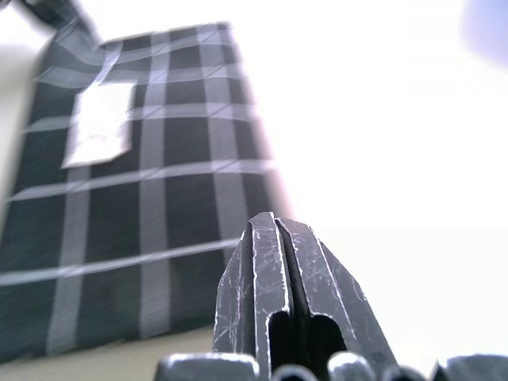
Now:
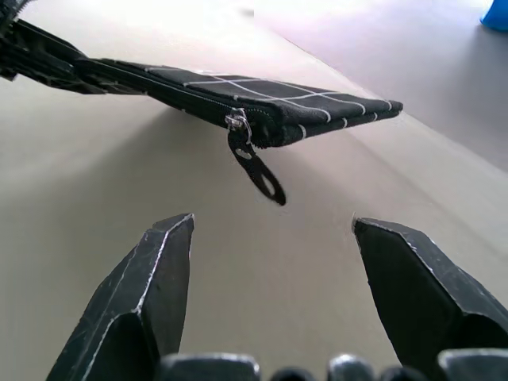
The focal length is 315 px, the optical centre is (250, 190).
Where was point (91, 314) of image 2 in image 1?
on the gripper
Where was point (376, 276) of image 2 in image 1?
on the gripper
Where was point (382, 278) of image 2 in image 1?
on the gripper
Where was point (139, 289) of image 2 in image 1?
on the gripper
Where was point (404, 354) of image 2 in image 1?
on the gripper
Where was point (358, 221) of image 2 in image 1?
on the gripper
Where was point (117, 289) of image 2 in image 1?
on the gripper
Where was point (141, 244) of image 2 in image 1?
on the gripper
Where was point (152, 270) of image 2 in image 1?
on the gripper
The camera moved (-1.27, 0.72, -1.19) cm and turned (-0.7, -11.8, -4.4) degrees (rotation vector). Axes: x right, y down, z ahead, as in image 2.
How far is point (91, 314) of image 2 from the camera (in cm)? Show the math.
Match in image 1: it moves with the camera, so can't triangulate
Estimated depth: about 5.8 cm
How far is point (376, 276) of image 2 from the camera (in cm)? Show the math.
Match in image 1: it moves with the camera, so can't triangulate
Estimated depth: about 8.7 cm
